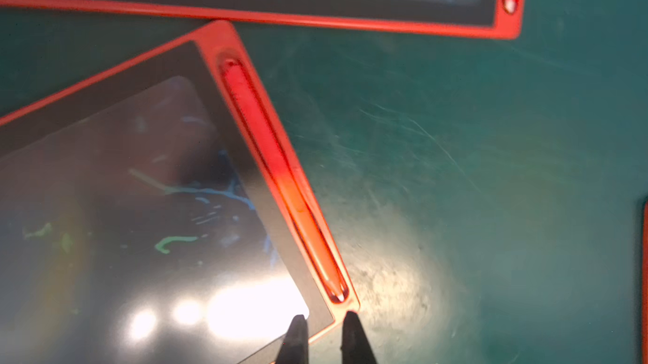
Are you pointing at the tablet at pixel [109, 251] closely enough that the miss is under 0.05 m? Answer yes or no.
No.
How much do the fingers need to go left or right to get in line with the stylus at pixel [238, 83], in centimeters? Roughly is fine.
Close to 4 cm left.
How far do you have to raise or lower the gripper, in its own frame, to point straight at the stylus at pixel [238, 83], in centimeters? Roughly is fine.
Move 5 cm up.
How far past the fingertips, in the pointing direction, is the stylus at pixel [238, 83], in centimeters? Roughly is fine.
Around 6 cm forward.
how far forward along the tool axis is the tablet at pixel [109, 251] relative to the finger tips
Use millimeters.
Roughly 31 mm.
